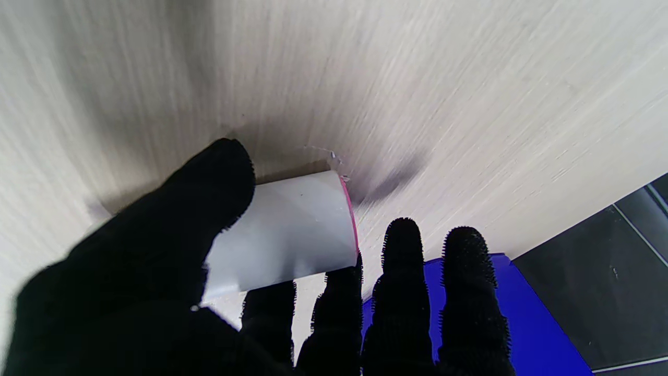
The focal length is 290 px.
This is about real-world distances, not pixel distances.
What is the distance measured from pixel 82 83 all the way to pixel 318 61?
6.9 cm

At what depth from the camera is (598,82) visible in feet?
0.431

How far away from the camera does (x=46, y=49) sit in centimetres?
7.2

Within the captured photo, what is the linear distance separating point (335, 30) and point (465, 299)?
0.109 meters

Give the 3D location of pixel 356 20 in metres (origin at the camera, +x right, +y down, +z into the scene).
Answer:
(0.009, -0.052, 0.084)

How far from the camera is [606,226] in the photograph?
1.148 ft

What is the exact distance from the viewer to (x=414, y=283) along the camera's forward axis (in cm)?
12.7

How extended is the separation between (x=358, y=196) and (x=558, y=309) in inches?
16.19

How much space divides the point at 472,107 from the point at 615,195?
262mm

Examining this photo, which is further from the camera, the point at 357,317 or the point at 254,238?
the point at 357,317

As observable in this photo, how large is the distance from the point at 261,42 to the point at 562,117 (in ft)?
0.514

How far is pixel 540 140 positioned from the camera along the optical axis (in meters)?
0.161

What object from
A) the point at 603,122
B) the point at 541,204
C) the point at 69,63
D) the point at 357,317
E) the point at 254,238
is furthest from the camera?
the point at 541,204

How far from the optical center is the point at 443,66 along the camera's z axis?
0.105 metres

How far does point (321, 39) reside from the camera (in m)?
0.086

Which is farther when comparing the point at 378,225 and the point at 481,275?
the point at 378,225

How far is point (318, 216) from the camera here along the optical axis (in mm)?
114

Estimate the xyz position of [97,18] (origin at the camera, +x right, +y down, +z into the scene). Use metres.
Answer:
(-0.056, -0.044, 0.069)

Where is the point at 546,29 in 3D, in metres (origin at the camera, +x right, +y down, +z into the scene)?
(0.080, -0.060, 0.102)

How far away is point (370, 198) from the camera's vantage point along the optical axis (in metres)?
0.168

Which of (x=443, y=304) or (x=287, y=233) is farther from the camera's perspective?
(x=443, y=304)

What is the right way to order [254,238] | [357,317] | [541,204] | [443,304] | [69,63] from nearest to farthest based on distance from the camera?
1. [69,63]
2. [254,238]
3. [357,317]
4. [541,204]
5. [443,304]

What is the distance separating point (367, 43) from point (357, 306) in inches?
4.24
